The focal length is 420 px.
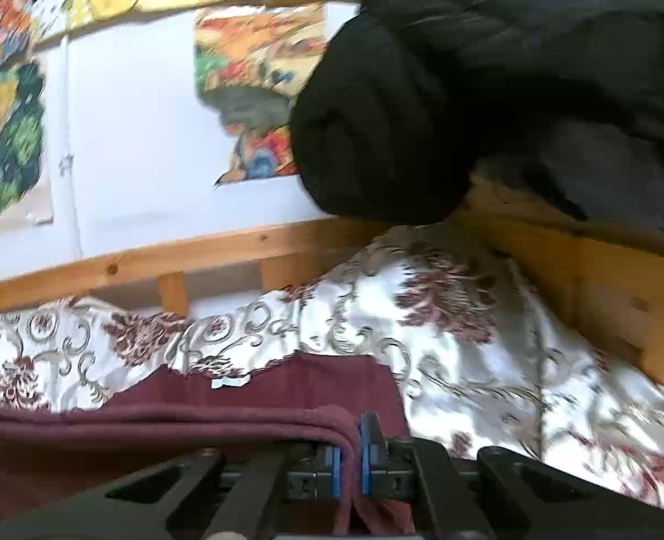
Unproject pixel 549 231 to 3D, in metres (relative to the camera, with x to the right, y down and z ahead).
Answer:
(0.288, -0.059, 0.499)

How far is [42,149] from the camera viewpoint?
0.660 meters

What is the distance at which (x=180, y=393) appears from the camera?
1.597 ft

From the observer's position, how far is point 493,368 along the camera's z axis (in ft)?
1.472

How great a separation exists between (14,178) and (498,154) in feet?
2.870

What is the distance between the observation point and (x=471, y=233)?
639mm

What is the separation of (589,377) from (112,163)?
32.79 inches

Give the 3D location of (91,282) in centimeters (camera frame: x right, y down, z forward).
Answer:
(-44.1, 1.0, 67.0)

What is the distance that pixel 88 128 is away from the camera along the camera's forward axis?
678 mm

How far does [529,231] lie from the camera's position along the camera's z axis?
54.3 cm

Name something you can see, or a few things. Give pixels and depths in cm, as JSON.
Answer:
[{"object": "black padded jacket", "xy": [540, 81], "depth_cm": 28.9}, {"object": "small pale label", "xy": [231, 382], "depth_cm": 49.5}]

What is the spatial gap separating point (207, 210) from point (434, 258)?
1.407ft

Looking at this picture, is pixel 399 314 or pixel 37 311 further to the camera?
pixel 37 311

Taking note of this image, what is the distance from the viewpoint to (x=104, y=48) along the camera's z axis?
0.650 m

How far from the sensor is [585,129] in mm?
321

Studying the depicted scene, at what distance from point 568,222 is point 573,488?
486 millimetres

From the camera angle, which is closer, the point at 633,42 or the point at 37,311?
the point at 633,42

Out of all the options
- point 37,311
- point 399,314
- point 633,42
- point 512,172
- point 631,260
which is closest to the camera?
point 633,42
